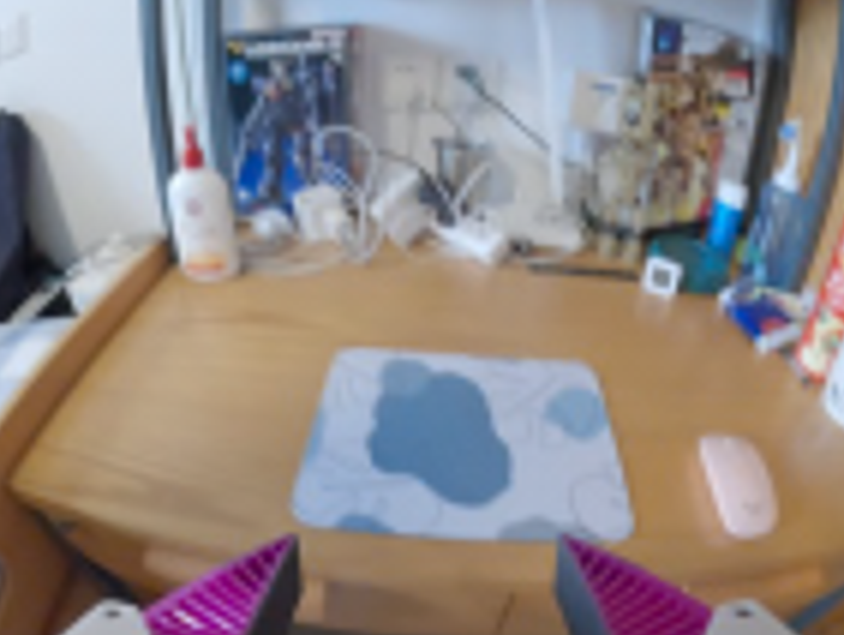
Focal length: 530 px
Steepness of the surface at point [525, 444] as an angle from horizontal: 2 deg
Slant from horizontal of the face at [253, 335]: 0 deg
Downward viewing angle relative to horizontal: 34 deg
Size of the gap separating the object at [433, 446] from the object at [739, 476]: 7.4 centimetres
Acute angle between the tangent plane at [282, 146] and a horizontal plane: 90 deg
